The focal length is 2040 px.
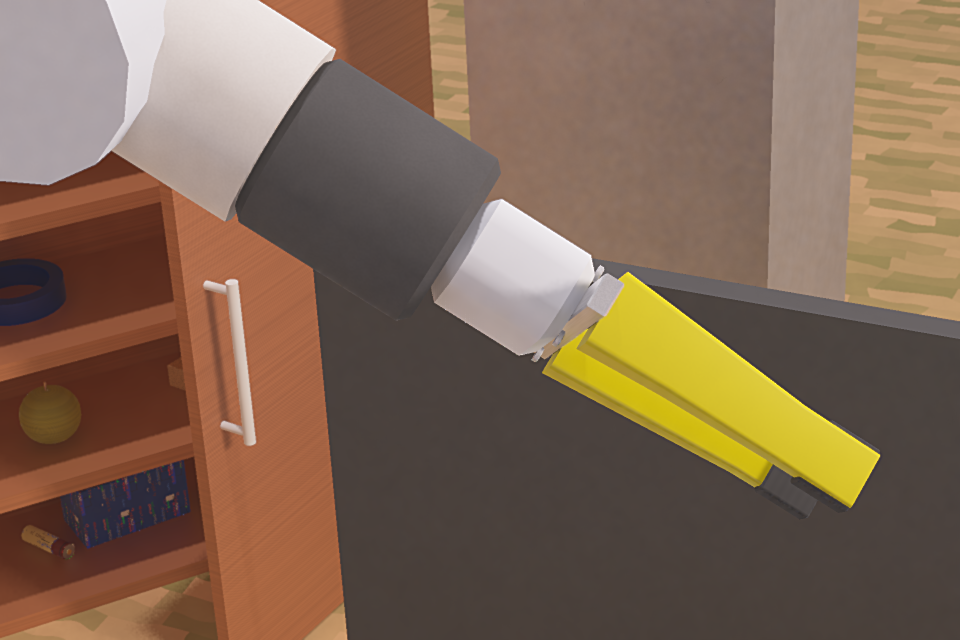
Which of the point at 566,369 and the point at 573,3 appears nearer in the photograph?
the point at 566,369

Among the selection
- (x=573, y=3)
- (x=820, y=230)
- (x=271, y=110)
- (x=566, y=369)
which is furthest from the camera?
(x=820, y=230)

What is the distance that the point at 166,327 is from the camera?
2056mm

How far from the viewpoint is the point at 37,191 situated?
198.7cm

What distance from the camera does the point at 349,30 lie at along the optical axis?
1.919m

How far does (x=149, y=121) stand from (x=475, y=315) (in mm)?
106

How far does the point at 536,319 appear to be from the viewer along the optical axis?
21.91 inches

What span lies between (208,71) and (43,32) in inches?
1.76

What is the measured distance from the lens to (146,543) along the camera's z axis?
222.8 cm

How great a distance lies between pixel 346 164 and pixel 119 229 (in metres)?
1.689

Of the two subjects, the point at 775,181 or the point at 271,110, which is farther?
the point at 775,181

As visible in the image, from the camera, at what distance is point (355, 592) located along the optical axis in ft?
4.637

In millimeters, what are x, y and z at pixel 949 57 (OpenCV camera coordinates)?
(789, -441, 3420)

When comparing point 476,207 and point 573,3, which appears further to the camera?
point 573,3

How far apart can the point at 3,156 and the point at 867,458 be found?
0.825 ft

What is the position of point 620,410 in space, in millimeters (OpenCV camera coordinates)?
(42, 27, 605)

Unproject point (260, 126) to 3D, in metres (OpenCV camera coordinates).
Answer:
(-0.059, -0.052, 0.548)

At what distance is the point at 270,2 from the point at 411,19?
23.5cm

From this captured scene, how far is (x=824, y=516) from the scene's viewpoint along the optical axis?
1213mm

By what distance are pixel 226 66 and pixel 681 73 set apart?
1.200m

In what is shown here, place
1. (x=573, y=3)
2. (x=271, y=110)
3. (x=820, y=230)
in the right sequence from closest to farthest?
(x=271, y=110) < (x=573, y=3) < (x=820, y=230)

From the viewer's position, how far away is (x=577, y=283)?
55.8cm

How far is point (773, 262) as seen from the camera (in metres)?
1.779
